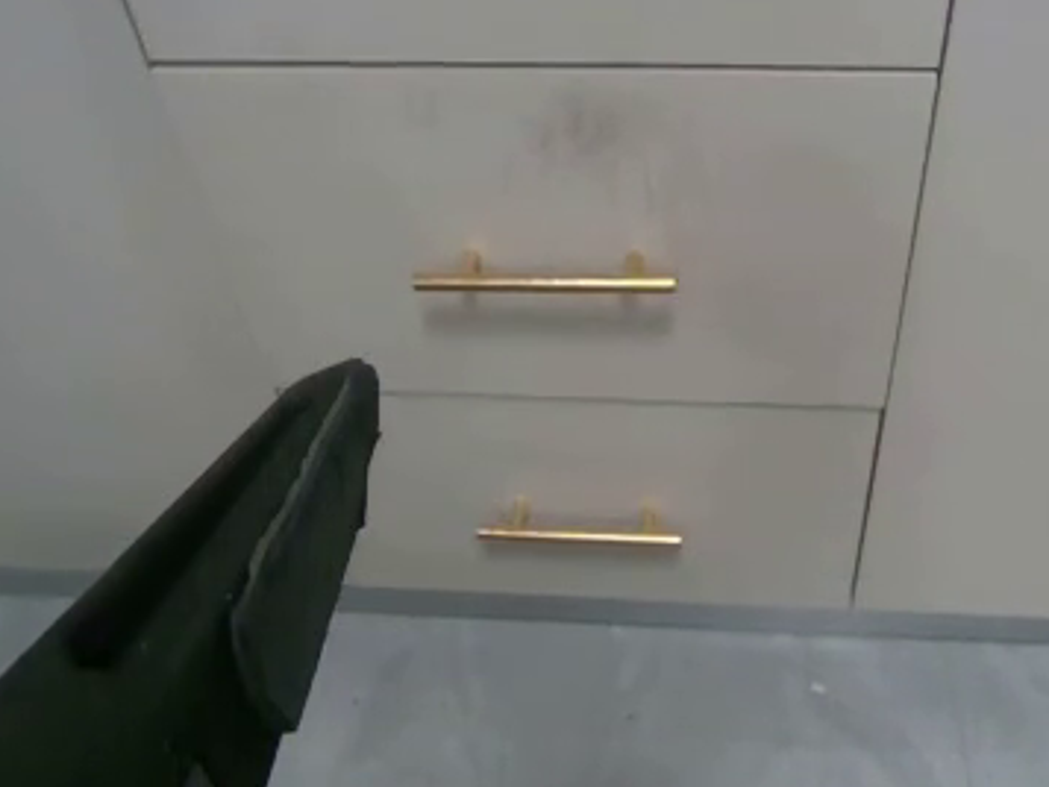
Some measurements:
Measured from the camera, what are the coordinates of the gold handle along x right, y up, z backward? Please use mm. (-113, 69, -531)
